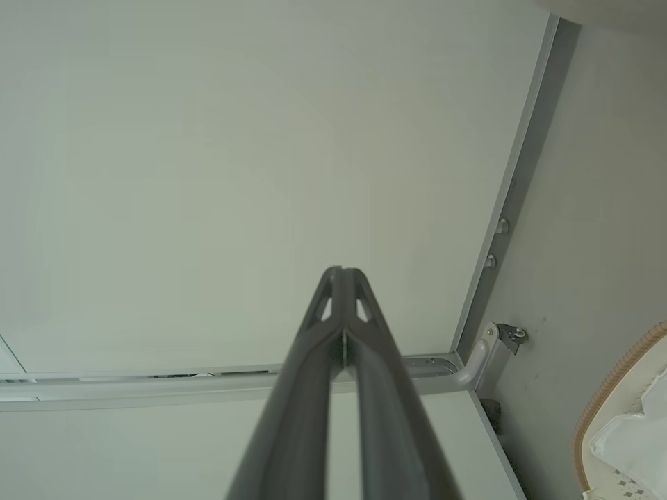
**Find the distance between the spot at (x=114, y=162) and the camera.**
605 mm.

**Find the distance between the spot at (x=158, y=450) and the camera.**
695 mm.

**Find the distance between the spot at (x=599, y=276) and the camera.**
559 mm.

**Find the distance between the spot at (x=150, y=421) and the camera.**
743 mm.

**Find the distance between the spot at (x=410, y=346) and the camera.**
950 mm.

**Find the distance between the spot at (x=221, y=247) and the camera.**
726 mm.

